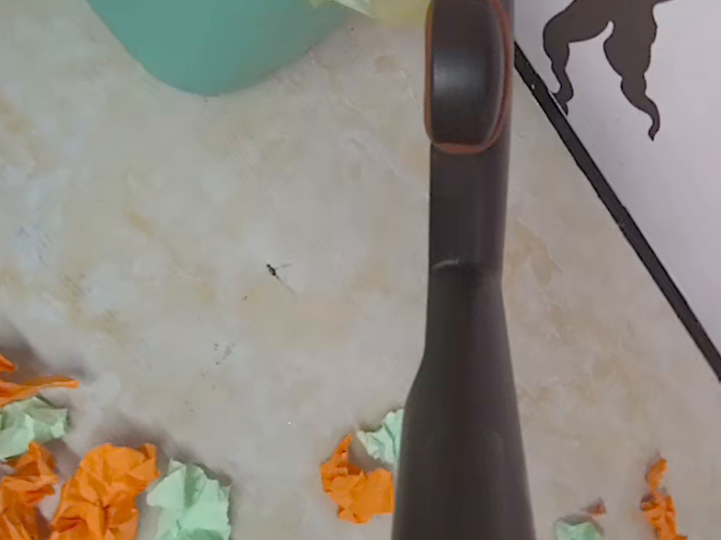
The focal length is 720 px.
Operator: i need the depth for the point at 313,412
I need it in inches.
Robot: Roughly 19.0 in
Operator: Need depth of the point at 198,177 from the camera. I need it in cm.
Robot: Roughly 47.9 cm
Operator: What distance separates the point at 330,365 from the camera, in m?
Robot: Roughly 0.494 m
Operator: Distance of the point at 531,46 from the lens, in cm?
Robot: Roughly 65.3 cm
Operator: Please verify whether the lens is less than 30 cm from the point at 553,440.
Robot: No
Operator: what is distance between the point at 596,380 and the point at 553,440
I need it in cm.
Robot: Roughly 6.9 cm
